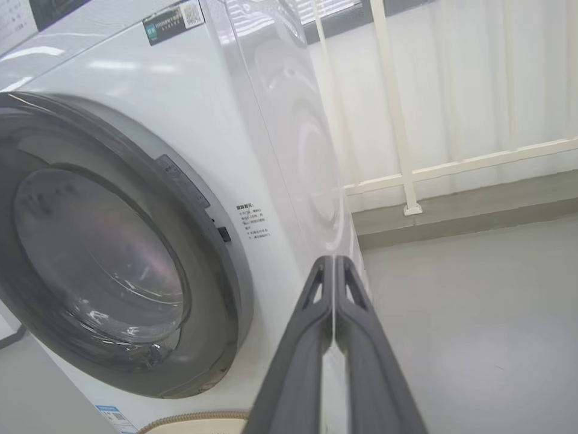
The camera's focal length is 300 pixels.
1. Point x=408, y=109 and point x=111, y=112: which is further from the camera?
point x=408, y=109
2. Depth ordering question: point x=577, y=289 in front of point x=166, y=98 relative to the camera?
nope
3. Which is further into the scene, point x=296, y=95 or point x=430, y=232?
point x=430, y=232
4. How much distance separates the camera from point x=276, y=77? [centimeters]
41.9
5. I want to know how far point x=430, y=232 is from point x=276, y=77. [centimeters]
91.6
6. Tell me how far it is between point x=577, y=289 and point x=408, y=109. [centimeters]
83.8
